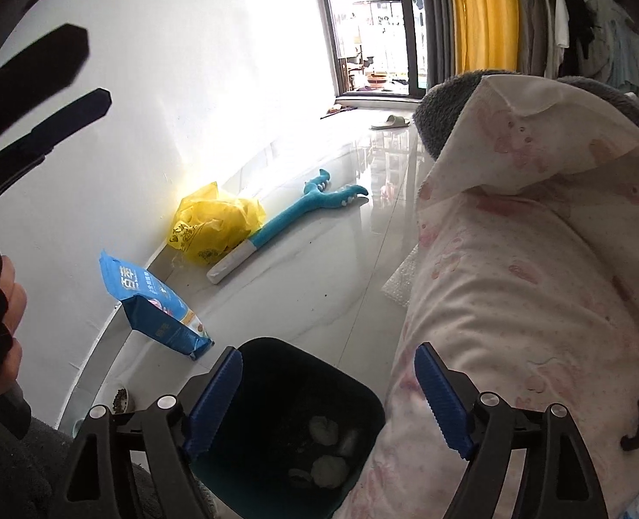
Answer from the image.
**Question:** i need the depth for the black trash bin located at <284, 437>
A) 457 millimetres B) 775 millimetres C) 269 millimetres D) 1315 millimetres
**Answer:** A

**Question:** Please tell me the depth of the spot at pixel <470, 230> as seen from the camera.
A) 95 millimetres B) 213 millimetres C) 142 millimetres D) 319 millimetres
**Answer:** B

**Question:** How much distance separates the camera from the spot at pixel <452, 382>?
A) 147 millimetres B) 79 millimetres
**Answer:** B

**Question:** Which of these two is further from the camera: the spot at pixel <168, 124>, the spot at pixel <355, 459>?
A) the spot at pixel <355, 459> B) the spot at pixel <168, 124>
**Answer:** B

**Question:** How much distance separates the camera from the spot at pixel <420, 103>?
A) 511 millimetres B) 256 millimetres C) 64 millimetres D) 128 millimetres
**Answer:** B

**Question:** Quick one: the spot at pixel <496, 137> nearer the lens than the spot at pixel <487, 202>?
A) No B) Yes
**Answer:** B

**Question:** Compute the norm of the vector from the black trash bin located at <284, 437> to the spot at pixel <452, 382>.
A) 511 millimetres B) 1000 millimetres
**Answer:** A

